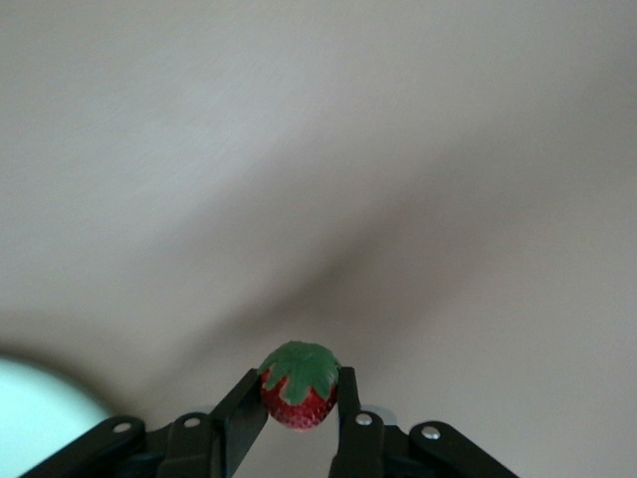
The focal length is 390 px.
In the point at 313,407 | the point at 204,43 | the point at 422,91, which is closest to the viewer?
the point at 313,407

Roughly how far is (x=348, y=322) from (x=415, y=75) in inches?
6.28

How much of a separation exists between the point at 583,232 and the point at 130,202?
296mm

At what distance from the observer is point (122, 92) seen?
0.212 m

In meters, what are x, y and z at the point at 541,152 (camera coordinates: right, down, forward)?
(0.144, -0.059, 0.250)

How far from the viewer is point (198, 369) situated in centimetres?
24.6

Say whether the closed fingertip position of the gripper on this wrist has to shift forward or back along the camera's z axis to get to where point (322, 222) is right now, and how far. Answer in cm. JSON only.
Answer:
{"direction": "forward", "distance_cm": 7.6}

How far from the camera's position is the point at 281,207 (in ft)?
0.770

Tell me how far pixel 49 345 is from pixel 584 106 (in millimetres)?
368

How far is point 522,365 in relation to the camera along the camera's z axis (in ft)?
0.914

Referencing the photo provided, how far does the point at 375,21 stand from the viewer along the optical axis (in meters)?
0.222

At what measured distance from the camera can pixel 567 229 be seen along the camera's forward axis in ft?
0.863

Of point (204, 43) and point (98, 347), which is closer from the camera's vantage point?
point (204, 43)

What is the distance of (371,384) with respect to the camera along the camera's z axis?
26.5 centimetres

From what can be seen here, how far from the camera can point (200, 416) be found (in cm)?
11.8

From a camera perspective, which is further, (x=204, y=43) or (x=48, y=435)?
(x=48, y=435)

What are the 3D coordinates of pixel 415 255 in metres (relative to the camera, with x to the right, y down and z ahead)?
(0.061, 0.008, 0.252)

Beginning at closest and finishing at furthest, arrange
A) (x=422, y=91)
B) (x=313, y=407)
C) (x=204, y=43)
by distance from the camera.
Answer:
(x=313, y=407) < (x=204, y=43) < (x=422, y=91)

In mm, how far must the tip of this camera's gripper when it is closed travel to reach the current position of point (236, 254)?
100

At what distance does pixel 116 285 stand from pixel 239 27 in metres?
0.165

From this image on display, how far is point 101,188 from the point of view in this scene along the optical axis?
219 mm

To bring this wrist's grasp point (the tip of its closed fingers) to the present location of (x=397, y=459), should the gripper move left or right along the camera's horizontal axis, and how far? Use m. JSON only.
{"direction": "right", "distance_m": 0.031}

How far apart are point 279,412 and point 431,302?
15.2 centimetres

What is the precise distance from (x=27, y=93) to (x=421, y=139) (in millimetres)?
223

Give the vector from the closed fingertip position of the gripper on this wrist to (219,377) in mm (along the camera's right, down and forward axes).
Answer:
(-56, 25, 85)

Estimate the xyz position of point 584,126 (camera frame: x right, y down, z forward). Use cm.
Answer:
(17.3, -7.6, 25.1)
